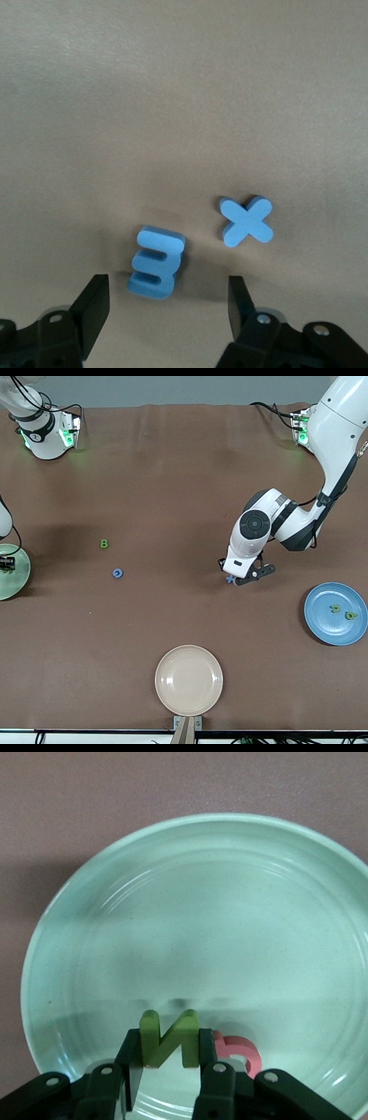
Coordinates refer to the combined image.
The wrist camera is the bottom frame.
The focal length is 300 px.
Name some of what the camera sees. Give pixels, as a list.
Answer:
- pink flat letter (239, 1053)

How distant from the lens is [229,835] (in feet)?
0.437

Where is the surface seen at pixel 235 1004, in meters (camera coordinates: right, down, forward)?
(0.030, 0.039, 0.169)

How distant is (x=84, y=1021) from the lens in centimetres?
17.1

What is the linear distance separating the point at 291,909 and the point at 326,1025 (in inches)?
2.88

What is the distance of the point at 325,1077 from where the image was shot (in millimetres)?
174

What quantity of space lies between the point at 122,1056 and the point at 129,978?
4.6cm

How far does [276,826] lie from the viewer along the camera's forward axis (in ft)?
0.401

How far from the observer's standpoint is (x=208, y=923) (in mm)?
157

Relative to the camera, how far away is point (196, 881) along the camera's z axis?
15.1cm

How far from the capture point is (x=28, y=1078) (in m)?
0.189

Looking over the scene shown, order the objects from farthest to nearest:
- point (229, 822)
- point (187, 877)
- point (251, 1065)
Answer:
point (251, 1065)
point (187, 877)
point (229, 822)

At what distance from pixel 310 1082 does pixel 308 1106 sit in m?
0.099

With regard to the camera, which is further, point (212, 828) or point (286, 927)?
point (286, 927)

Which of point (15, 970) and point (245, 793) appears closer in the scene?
point (245, 793)

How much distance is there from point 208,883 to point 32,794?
0.096 m

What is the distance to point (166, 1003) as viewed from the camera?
6.70 inches

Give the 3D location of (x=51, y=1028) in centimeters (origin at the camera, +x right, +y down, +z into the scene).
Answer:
(-7.2, 5.0, 16.1)
